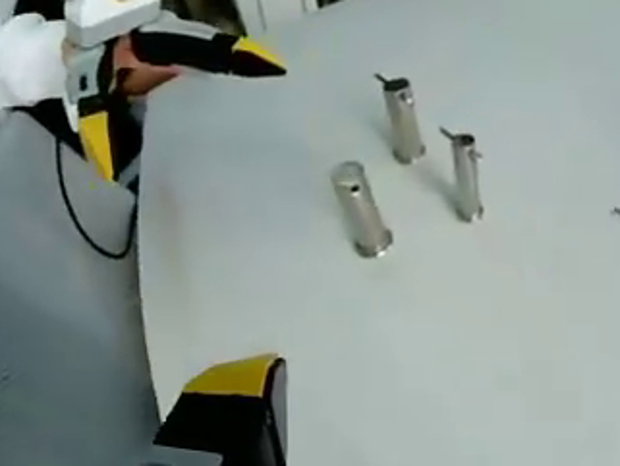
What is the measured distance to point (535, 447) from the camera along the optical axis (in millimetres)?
156

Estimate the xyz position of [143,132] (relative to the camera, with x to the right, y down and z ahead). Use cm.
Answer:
(-23.0, -12.0, 50.6)

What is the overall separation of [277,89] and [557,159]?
314mm

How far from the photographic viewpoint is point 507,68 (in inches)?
13.56

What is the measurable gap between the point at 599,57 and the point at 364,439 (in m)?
0.411

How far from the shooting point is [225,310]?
0.910ft

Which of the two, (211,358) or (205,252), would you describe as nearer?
(211,358)

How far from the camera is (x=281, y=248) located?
294 mm

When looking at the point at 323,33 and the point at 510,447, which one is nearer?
the point at 510,447

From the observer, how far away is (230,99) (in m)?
0.475

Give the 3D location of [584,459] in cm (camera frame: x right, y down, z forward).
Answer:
(11.6, 11.4, 14.1)

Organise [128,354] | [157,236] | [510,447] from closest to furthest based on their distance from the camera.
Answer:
[510,447]
[128,354]
[157,236]

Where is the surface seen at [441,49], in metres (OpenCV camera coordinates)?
(0.137, -0.204, 0.404)

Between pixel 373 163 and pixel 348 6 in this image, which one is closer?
pixel 373 163

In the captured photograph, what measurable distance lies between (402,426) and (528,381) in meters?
0.068

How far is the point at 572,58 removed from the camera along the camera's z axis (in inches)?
12.76

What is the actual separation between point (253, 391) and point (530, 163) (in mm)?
256

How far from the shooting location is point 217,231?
0.330 meters

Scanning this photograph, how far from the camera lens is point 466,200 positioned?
0.237 m

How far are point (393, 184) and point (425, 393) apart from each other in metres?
0.156

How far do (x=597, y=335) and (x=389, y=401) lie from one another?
0.117 metres

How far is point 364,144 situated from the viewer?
33.6 centimetres

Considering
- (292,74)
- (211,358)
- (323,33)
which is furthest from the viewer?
(323,33)
